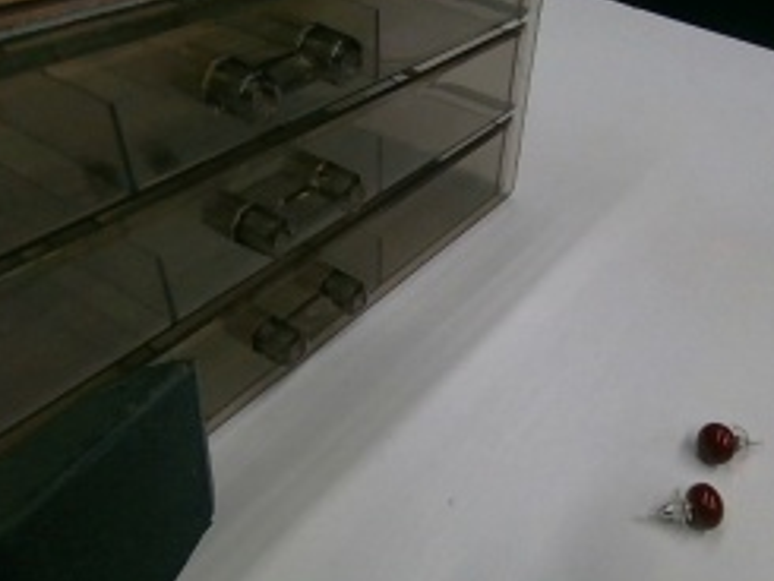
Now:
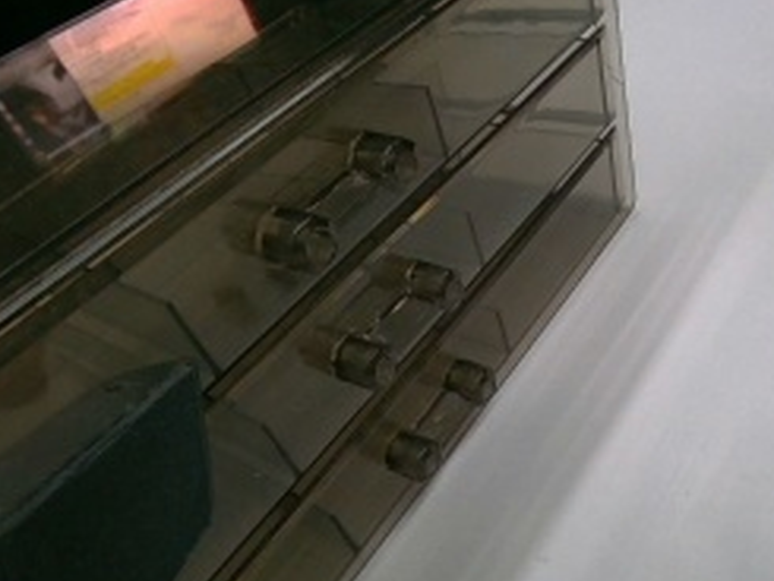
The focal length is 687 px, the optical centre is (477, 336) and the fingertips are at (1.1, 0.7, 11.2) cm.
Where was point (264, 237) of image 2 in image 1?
[211, 78]
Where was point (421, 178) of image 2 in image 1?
[341, 93]
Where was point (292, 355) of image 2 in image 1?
[195, 208]
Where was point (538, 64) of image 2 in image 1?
[454, 39]
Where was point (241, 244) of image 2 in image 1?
[186, 79]
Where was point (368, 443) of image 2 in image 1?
[235, 321]
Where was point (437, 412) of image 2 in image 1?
[310, 308]
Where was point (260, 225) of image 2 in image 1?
[210, 67]
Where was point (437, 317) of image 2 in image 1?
[335, 218]
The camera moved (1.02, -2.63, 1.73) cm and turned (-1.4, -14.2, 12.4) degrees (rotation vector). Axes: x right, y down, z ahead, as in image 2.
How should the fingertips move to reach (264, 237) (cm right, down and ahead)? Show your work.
Match in image 1: (211, 78)
Lens distortion: small
With the camera's turn undone = (211, 78) rotated by (1.4, 14.2, -12.4) degrees = (344, 119)
Disparity in y = 119 - 237 = -118 px
Pixels from centre = 119 - 336 = -217 px
Depth = (focal length · move down - pixels from centre · move ahead) / disparity = (687 · (-2.63) - (-217) · 1.73) / (-118) = (-1806.81 - (-375.41)) / (-118) = -1431.4 / (-118) = 12.1 cm
Right of the camera = (x - centre x) · depth / focal length = (264 - 477) · 12.1 / 687 = -3.8 cm
Down from the camera = (y - centre y) · depth / focal length = (237 - 336) · 12.1 / 687 = -1.7 cm
Offset = (right, down, depth) - fingertips = (-3.8, -1.7, 12.1) - (1.1, 0.7, 11.2) = (-4.9, -2.4, 0.9) cm
Between the fingers? no
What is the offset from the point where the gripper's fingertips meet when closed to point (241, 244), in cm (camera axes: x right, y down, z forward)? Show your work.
Match in image 1: (186, 79)
Lens distortion: small
With the camera's turn undone = (186, 79) rotated by (1.4, 14.2, -12.4) degrees = (323, 127)
Disparity in y = 127 - 244 = -117 px
Pixels from centre = 127 - 336 = -209 px
Depth = (focal length · move down - pixels from centre · move ahead) / disparity = (687 · (-2.63) - (-209) · 1.73) / (-117) = (-1806.81 - (-361.57)) / (-117) = -1445.24 / (-117) = 12.4 cm
Right of the camera = (x - centre x) · depth / focal length = (241 - 477) · 12.4 / 687 = -4.3 cm
Down from the camera = (y - centre y) · depth / focal length = (244 - 336) · 12.4 / 687 = -1.7 cm
Offset = (right, down, depth) - fingertips = (-4.3, -1.7, 12.4) - (1.1, 0.7, 11.2) = (-5.4, -2.4, 1.2) cm
Between the fingers? no
